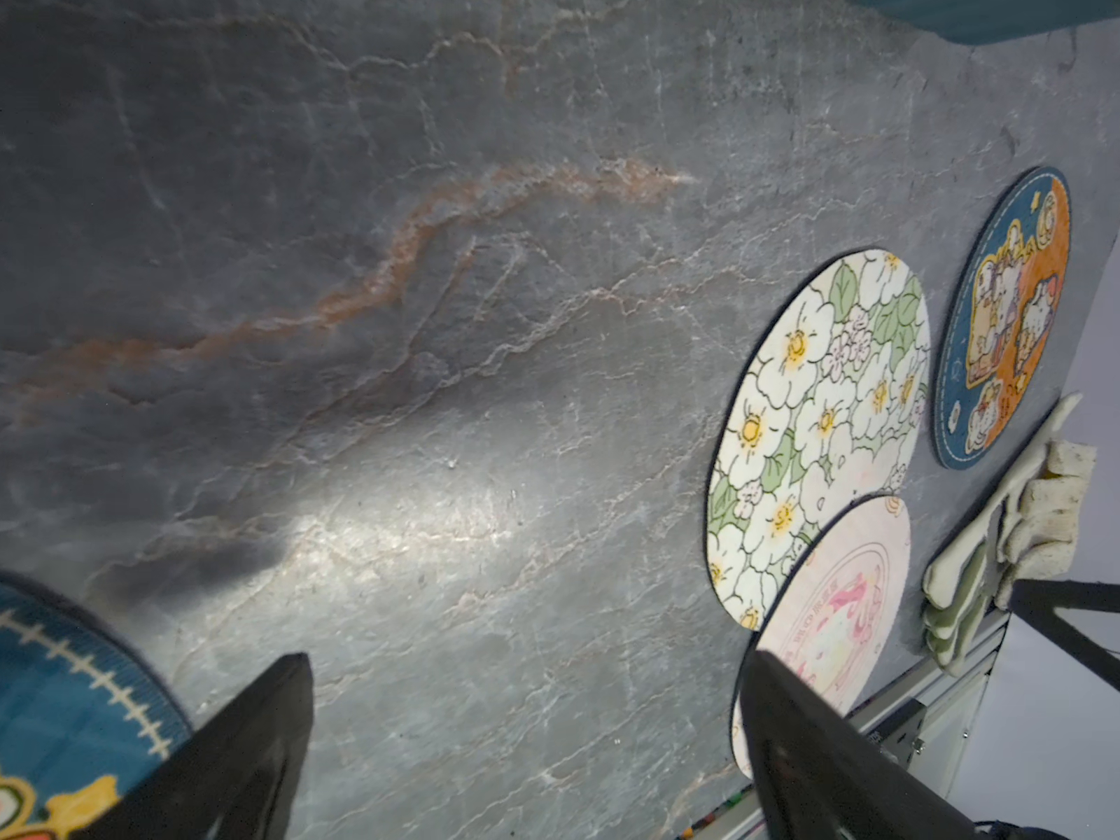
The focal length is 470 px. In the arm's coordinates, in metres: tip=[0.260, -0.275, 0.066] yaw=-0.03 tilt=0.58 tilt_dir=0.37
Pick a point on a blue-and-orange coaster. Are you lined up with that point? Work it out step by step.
Blue-and-orange coaster: pixel (7, 722)
Going straight down, the gripper lands at: (424, 563)
Offset right in the image: about -0.088 m
Offset up in the image: about -0.007 m
Image right, in the arm's axes = (cos(yaw), sin(yaw)) = (cos(-0.03), sin(-0.03)) = (1.000, -0.030)
Image up, in the arm's axes = (-sin(yaw), cos(yaw)) = (0.030, 1.000)
Move = offset right * image right + offset up * image up = -0.088 * (1.000, -0.030) + (-0.007) * (0.030, 1.000) = (-0.088, -0.004) m
Target = tip + move = (0.260, -0.275) + (-0.088, -0.004) = (0.172, -0.279) m
Distance to move = sqrt((-0.088)^2 + (-0.004)^2) = 0.088 m
Lined up (within 0.02 m)? 0.088 >= 0.02, so no
